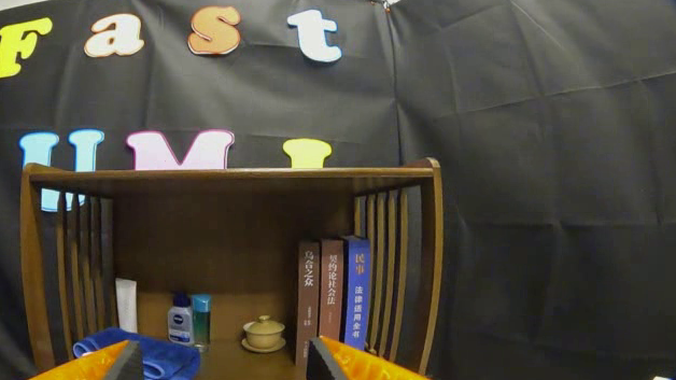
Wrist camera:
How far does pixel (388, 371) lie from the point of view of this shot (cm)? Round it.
11
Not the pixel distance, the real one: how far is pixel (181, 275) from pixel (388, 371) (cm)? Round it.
67
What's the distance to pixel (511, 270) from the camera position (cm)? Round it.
93
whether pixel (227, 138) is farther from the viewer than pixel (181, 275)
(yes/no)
yes
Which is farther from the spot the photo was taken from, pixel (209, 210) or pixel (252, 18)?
pixel (252, 18)
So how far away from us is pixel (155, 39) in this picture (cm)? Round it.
108
